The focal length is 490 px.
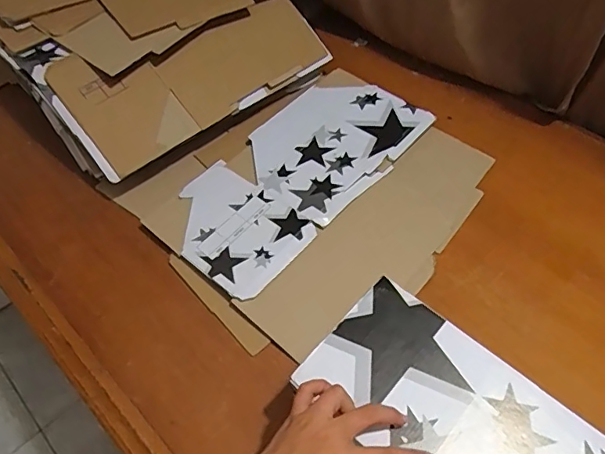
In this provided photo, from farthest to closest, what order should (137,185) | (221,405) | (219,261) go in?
(137,185), (219,261), (221,405)

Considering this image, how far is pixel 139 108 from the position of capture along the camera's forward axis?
28.04 inches

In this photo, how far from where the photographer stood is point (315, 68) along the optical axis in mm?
828

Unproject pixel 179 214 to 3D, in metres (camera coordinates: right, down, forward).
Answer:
(-0.171, -0.018, 0.681)

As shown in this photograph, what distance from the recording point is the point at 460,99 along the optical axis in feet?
2.705

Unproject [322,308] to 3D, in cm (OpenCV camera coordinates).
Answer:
(2.5, 10.1, 60.7)

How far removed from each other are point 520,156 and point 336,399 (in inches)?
20.68

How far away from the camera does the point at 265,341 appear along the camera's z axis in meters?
0.587

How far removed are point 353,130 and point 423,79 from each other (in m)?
0.204

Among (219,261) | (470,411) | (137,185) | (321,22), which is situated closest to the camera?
(470,411)

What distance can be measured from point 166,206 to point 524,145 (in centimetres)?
55.8

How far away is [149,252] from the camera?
0.653m

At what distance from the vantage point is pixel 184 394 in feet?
1.816

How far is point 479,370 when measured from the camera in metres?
0.456

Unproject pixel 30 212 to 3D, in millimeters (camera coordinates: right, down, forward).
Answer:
(-399, -21, 719)

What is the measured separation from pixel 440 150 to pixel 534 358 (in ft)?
1.069

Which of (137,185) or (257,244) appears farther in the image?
(137,185)

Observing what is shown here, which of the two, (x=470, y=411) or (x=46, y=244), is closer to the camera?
(x=470, y=411)

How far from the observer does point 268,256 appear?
2.054 feet

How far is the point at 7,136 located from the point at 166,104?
1.127ft

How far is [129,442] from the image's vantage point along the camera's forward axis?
1.739 ft

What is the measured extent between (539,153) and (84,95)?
2.239ft

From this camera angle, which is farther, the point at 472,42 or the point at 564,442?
the point at 472,42
